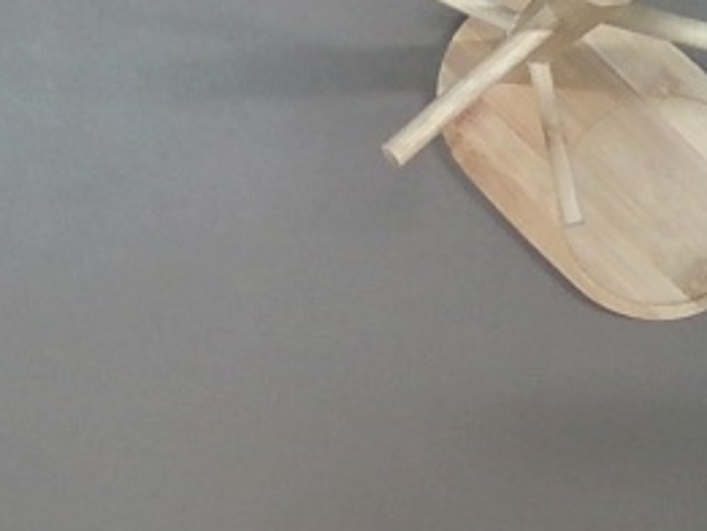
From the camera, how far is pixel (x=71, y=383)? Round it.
about 63 cm
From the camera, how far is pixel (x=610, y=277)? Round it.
about 60 cm
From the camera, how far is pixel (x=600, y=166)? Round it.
about 59 cm
